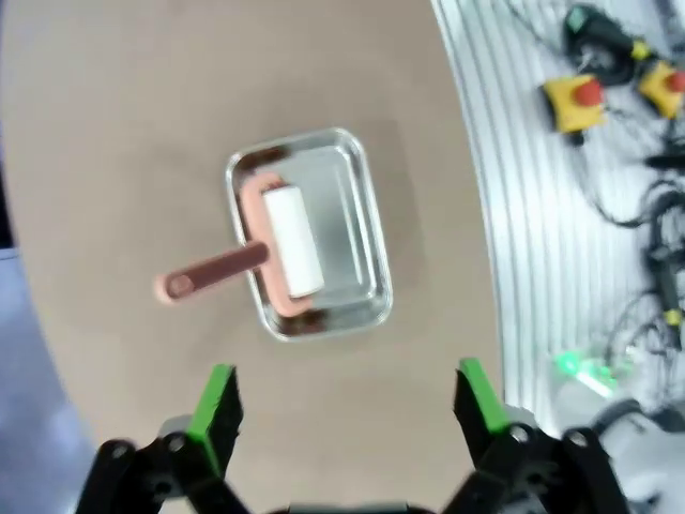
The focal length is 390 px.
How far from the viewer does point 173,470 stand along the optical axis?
0.302 ft

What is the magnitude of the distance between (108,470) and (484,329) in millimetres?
410

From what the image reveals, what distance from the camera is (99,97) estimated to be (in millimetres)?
374

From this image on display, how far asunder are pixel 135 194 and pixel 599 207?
2.213 feet

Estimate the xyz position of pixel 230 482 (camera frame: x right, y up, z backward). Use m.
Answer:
(-0.154, -0.305, -0.468)

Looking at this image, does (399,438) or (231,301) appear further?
(399,438)

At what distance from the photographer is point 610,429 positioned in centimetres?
44.0

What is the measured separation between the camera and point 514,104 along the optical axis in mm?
514

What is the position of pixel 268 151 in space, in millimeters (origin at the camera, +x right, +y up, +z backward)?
(-67, 102, -343)

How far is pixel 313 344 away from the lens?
427 millimetres

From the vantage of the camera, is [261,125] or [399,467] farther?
[399,467]

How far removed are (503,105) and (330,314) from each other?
402 millimetres

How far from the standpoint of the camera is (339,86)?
1.232ft

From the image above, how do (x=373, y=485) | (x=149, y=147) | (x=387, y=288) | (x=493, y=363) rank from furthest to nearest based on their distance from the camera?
(x=373, y=485)
(x=493, y=363)
(x=149, y=147)
(x=387, y=288)

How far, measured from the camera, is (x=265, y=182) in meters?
0.353

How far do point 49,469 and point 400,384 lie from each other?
224.8 centimetres

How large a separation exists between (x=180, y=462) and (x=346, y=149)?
0.330m

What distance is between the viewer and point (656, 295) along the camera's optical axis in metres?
0.559

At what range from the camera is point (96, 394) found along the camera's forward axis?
1.458ft

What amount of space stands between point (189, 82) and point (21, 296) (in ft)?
5.181

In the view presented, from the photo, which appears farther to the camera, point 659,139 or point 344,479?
point 659,139

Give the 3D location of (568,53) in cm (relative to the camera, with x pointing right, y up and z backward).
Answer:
(36.9, 34.0, -48.9)

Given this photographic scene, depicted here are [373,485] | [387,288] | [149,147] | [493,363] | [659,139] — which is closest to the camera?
[387,288]
